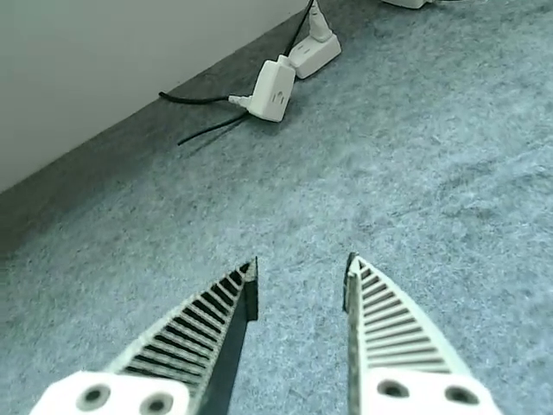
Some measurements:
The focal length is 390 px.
> Between the surface at [462, 337] and the surface at [193, 345], which is further from where the shot was taken? Tell me briefly.
The surface at [462, 337], I'd say.
> Measure the straight-line distance from the surface at [108, 57] to the surface at [46, 87]. In cm, please. Roughly is fine. Tell me briefly.
Straight line: 10 cm.
> Guess how far the surface at [518, 207] is from the lens. In cm, please. Roughly is fine. Tell me briefly.
29 cm, roughly.
> depth from camera for the surface at [278, 19]
In cm, please. Roughly is fine. Tell me briefly.
About 59 cm.
> depth from camera for the surface at [46, 87]
In cm, please. Roughly is fine. Tell me briefly.
I'd say 55 cm.
